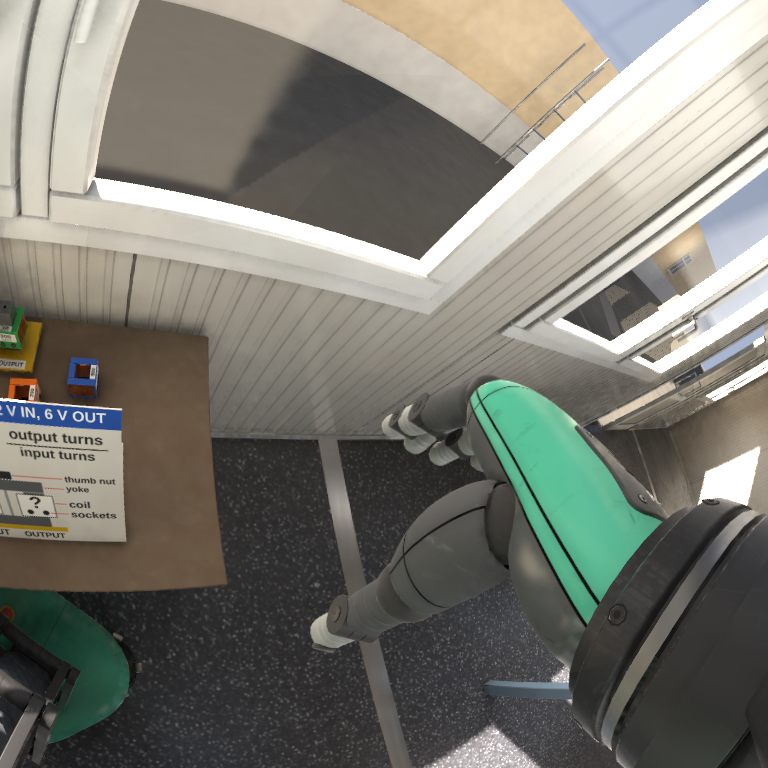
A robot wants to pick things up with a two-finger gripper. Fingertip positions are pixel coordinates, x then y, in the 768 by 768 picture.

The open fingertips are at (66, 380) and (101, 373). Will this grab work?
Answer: Yes

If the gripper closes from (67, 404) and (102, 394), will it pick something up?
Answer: No

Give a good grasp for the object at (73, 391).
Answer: [[65, 377], [101, 380]]

